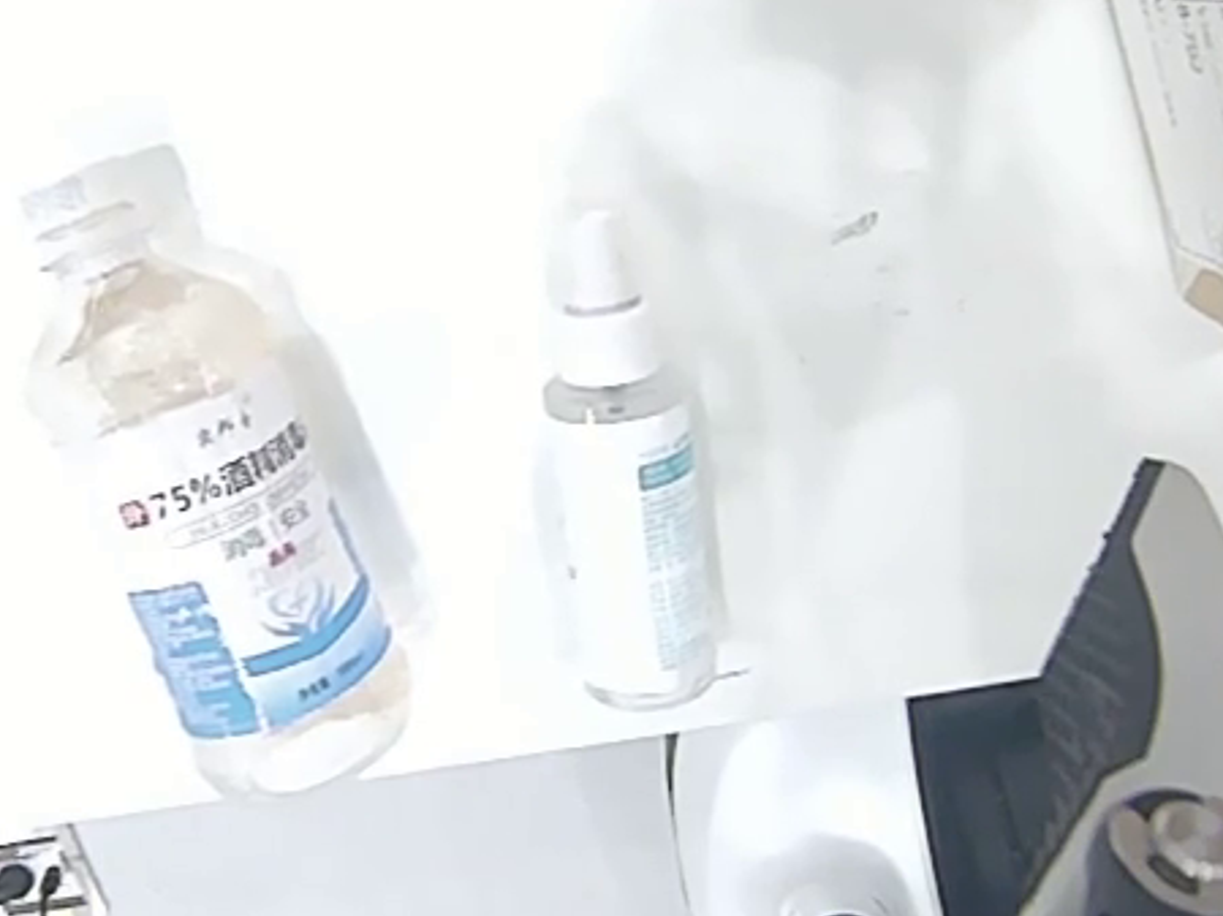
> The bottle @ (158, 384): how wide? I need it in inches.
2.3 inches
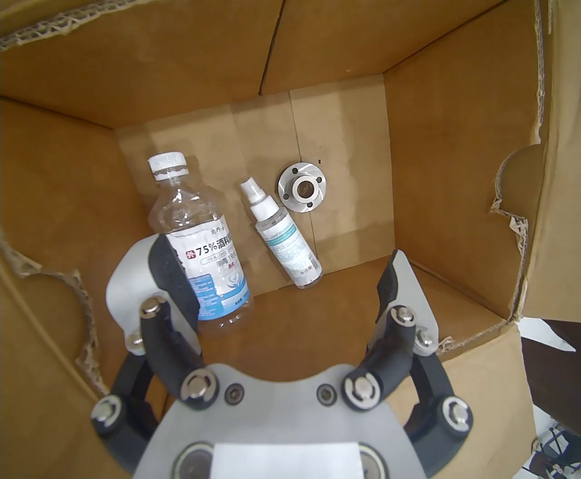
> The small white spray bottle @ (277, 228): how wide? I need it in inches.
1.4 inches
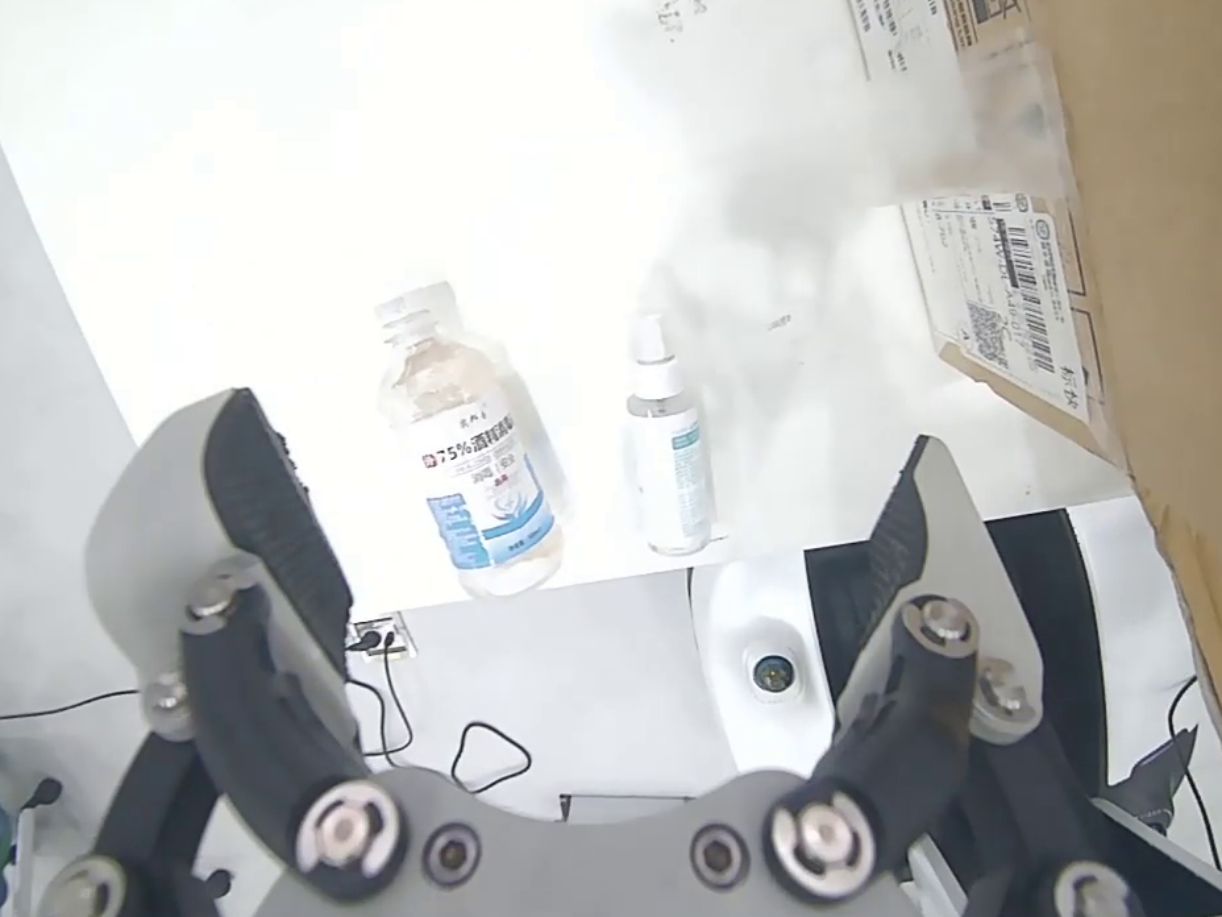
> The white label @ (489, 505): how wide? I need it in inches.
2.4 inches
